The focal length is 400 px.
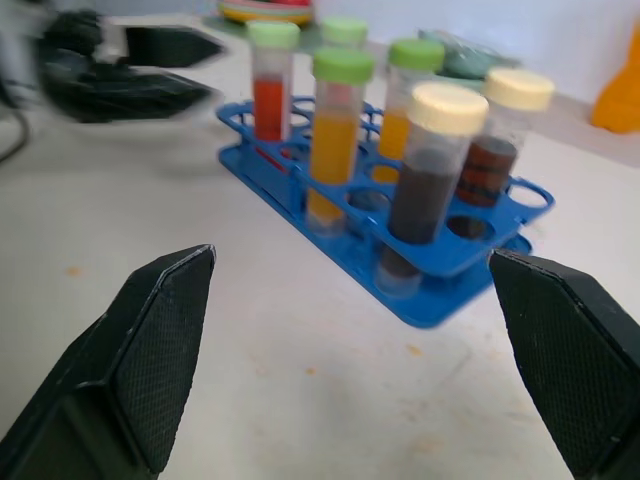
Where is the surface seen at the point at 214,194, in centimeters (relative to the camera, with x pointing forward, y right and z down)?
(31.2, -8.0, -3.7)

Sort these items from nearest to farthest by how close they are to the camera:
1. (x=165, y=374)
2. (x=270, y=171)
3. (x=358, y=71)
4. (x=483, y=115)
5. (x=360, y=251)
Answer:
(x=165, y=374) → (x=483, y=115) → (x=358, y=71) → (x=360, y=251) → (x=270, y=171)

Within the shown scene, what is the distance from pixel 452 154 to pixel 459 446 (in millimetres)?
128

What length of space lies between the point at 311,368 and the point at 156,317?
0.141 m

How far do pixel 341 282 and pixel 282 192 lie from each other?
90 millimetres

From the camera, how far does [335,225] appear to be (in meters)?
0.267

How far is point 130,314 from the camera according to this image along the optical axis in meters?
0.064

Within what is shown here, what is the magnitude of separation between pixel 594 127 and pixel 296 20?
55.3 cm

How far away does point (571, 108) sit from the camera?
0.530 m

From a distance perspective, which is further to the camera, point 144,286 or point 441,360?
point 441,360

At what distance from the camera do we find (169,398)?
0.071 meters

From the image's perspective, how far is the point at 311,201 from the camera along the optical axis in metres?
0.265

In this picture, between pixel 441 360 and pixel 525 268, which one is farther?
pixel 441 360

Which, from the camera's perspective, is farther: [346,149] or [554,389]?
[346,149]

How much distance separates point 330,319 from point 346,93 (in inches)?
4.87

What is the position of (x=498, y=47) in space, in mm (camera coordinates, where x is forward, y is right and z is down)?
(585, 272, -289)

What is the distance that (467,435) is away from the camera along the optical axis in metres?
0.175

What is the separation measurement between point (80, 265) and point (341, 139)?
6.91 inches

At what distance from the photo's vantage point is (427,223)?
0.642ft

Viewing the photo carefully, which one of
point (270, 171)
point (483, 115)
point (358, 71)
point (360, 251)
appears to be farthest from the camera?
point (270, 171)

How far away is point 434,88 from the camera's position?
0.177 m

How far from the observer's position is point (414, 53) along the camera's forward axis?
0.236 m

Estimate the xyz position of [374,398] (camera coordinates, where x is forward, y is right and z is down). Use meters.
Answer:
(0.187, 0.028, 0.075)
